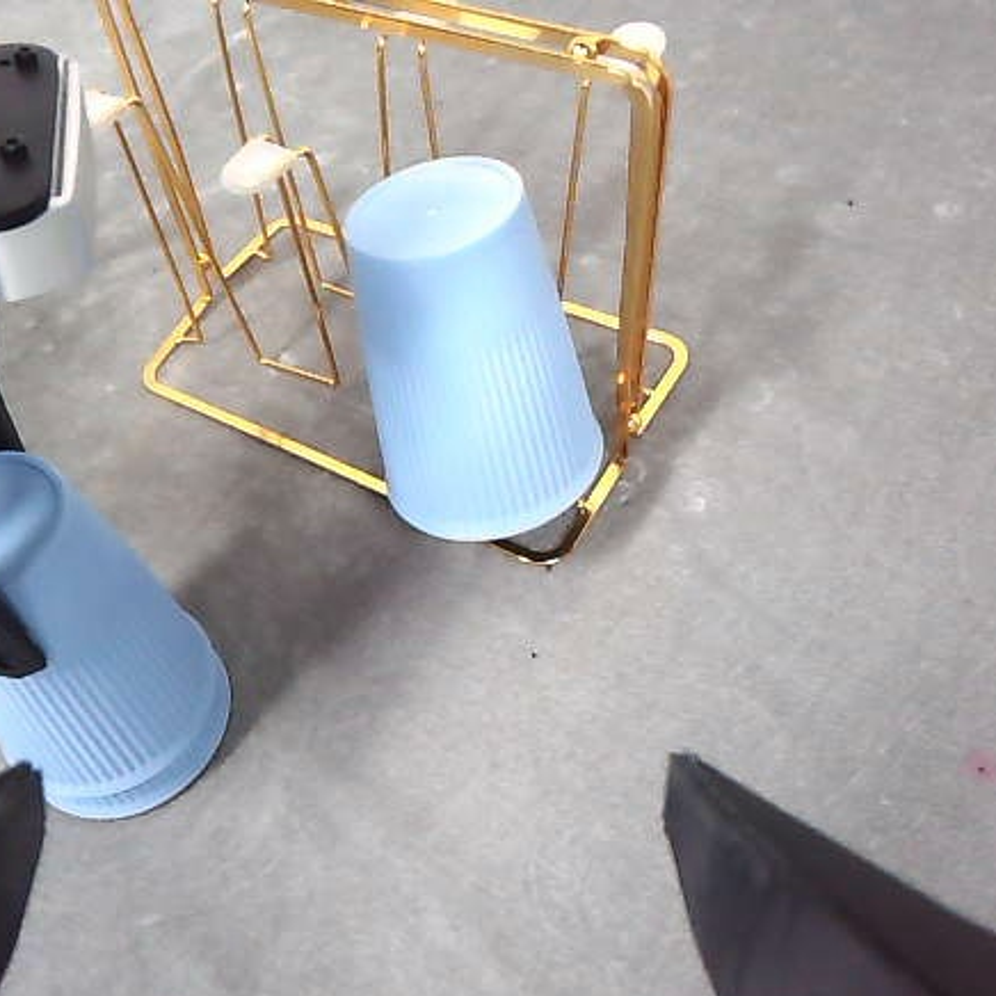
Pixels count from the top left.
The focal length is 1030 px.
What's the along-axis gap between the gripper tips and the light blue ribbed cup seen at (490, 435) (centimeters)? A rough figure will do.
22 cm.
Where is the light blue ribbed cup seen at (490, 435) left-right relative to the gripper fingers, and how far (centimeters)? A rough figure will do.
Right by 4 cm.
